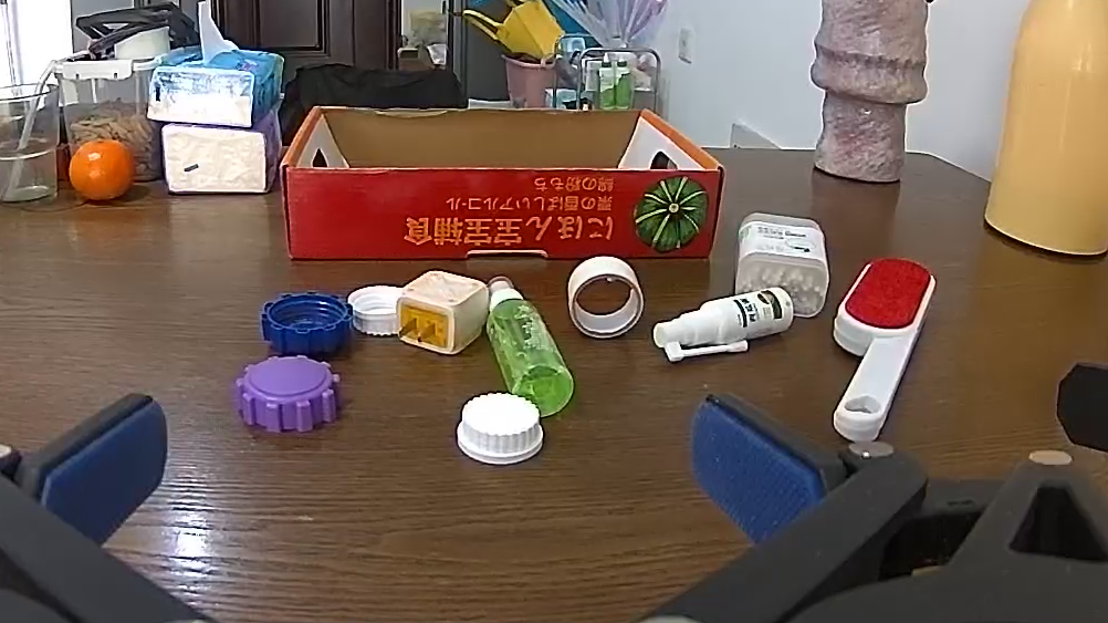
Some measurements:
If this photo were flipped upside down, would the orange seen at (102, 169) appear above the white cap seen at (500, 426)?

no

If the robot must leave behind whichever item appears nearer the bottom of the photo, which of the orange seen at (102, 169) or the blue cap seen at (306, 321) does it take?

the orange

Between the blue cap seen at (306, 321) and the image centre, which has the smaller pixel x-coordinate, the centre or the object?

the object

If something is placed just right of the orange seen at (102, 169) in the picture, is it on the side of the orange seen at (102, 169) that faces the green bottle seen at (528, 352)?

yes

To bring the green bottle seen at (528, 352) into the middle of the view after focusing on the purple cap seen at (288, 393), should I tell the operator to pan left or right?

right

Would the orange seen at (102, 169) need a longer hook than the beige plug to pull it in to the camera?

yes

